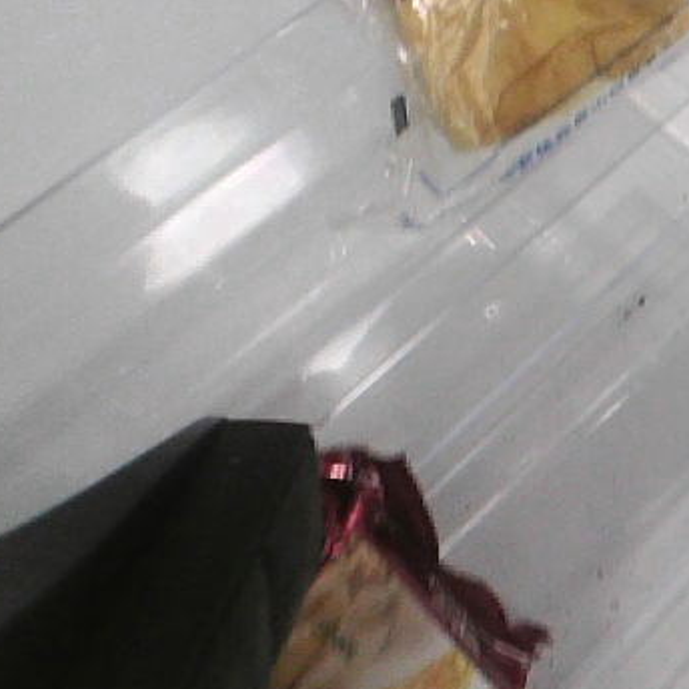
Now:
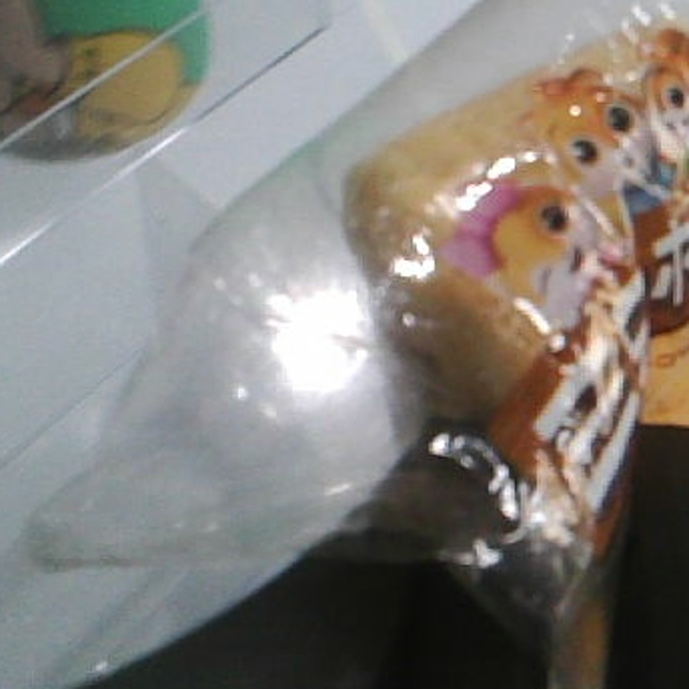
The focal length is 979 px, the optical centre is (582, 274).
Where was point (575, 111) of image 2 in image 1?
out of view
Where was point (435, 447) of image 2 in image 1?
moved
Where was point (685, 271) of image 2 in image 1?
moved
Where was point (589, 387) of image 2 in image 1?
moved
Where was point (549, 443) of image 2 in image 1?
moved
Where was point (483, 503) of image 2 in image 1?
moved
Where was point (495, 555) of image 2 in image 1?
moved
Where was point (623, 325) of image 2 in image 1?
moved
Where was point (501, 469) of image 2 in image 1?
moved
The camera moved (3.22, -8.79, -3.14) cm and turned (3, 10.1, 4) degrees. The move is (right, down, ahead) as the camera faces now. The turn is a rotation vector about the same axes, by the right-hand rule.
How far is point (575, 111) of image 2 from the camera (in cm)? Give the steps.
In image 1: out of view, so can't triangulate
Depth by eye ≈ 11.2 cm
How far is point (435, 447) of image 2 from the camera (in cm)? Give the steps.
In image 1: it moved, so can't triangulate
Depth by eye ≈ 9.5 cm
